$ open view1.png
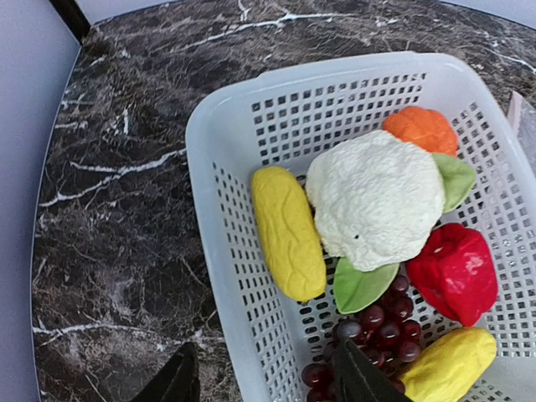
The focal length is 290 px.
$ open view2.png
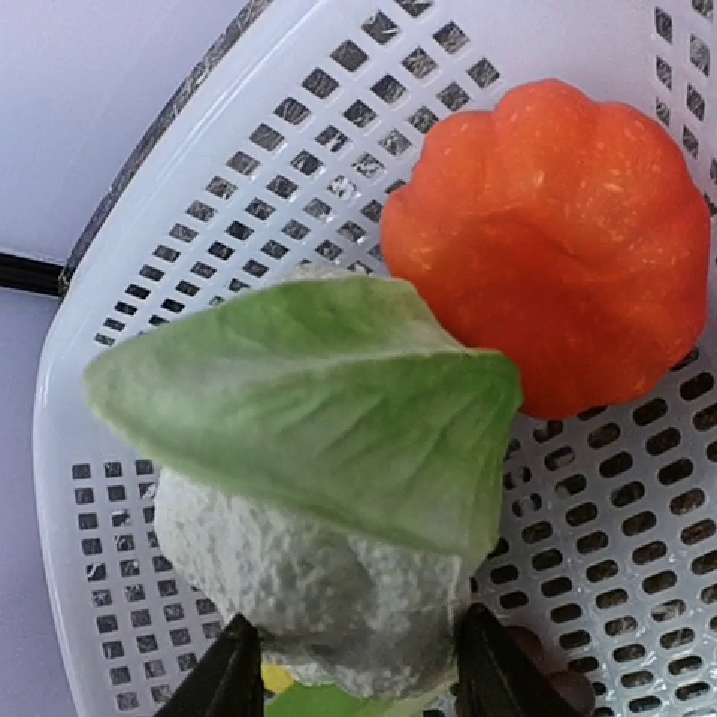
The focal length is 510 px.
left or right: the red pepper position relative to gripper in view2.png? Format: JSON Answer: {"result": "right"}
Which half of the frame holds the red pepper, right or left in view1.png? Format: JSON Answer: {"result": "right"}
